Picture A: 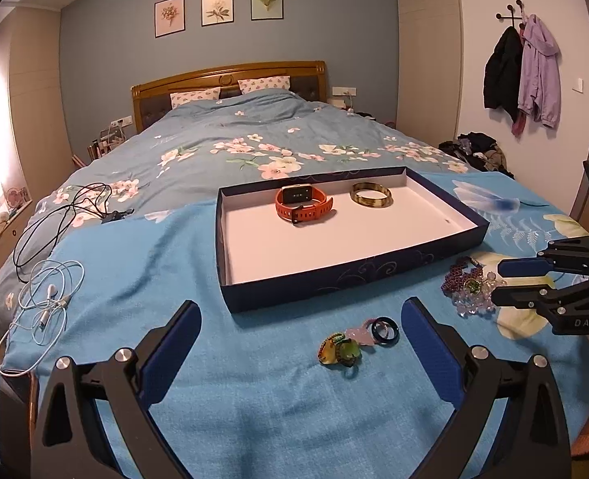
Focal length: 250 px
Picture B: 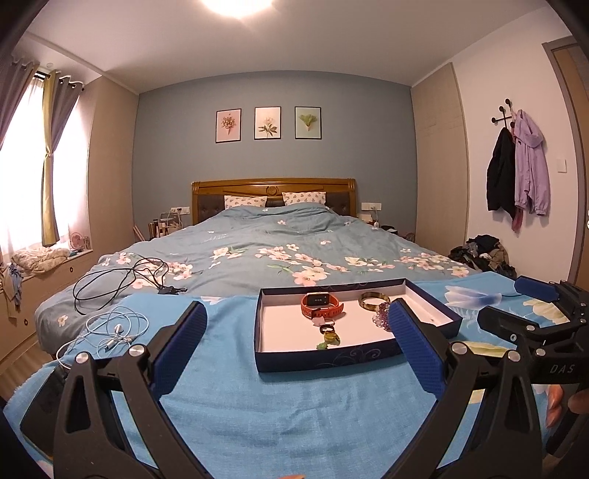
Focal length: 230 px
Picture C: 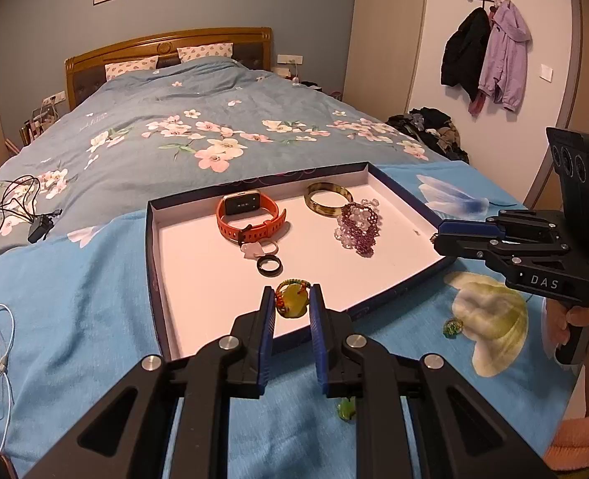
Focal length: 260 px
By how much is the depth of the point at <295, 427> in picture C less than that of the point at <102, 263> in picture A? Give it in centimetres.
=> 11cm
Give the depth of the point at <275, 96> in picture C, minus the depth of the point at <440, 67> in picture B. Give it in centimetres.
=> -45cm
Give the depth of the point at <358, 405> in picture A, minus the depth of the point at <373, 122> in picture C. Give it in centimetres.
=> -80cm
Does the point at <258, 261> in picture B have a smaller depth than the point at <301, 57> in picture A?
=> yes
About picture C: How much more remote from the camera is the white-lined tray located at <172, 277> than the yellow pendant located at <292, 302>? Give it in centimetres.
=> 9cm
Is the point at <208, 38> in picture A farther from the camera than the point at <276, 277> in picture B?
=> yes
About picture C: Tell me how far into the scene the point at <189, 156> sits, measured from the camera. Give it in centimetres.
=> 47cm
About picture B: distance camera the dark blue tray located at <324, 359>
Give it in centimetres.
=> 23cm
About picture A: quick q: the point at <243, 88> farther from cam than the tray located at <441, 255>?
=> yes
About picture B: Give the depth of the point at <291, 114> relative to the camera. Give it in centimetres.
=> 228cm
